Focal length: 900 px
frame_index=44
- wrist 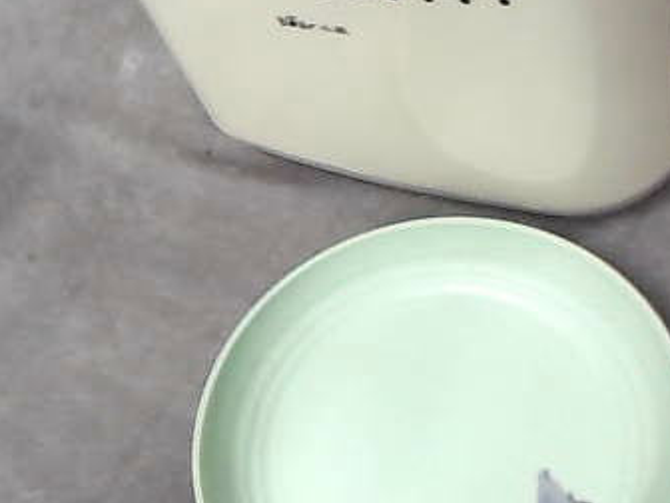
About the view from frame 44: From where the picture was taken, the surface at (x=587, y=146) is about 37.0 cm away.
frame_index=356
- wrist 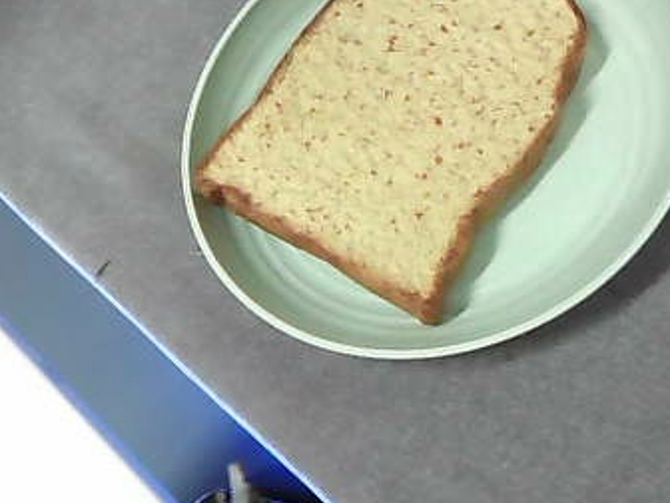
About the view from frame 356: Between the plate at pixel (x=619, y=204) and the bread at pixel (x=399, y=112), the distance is 8.9 cm.
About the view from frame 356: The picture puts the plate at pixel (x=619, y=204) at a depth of 34.5 cm.
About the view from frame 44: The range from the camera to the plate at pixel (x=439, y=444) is 38.2 cm.
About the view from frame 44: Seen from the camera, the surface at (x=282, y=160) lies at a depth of 49.4 cm.
